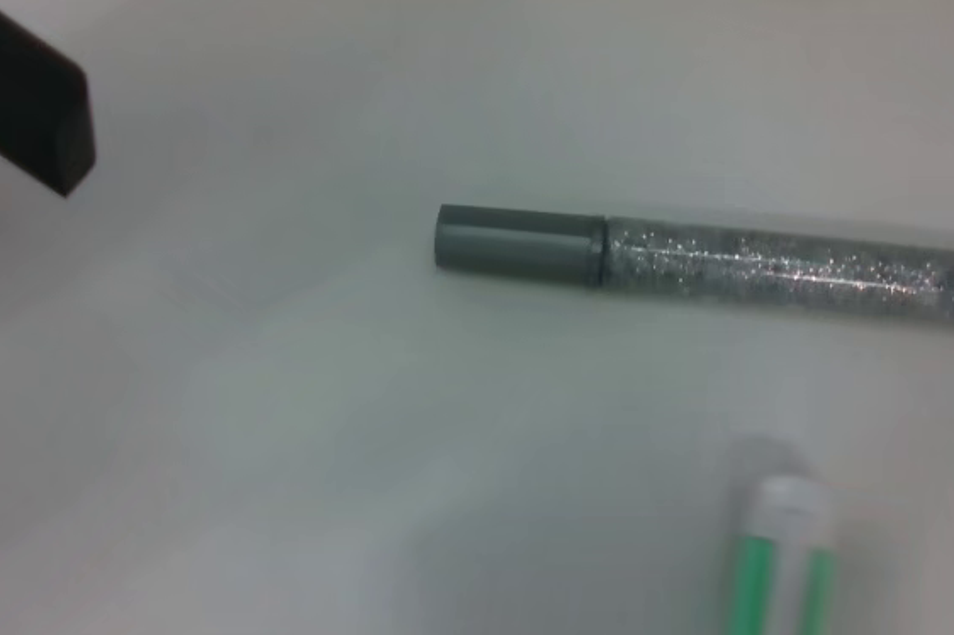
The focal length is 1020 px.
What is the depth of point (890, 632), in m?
0.188
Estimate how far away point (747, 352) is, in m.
0.200
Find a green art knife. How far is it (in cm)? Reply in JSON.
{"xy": [776, 620], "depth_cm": 18.7}
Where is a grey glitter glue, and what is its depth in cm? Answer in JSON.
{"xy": [730, 260], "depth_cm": 19.1}
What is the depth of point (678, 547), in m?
0.193
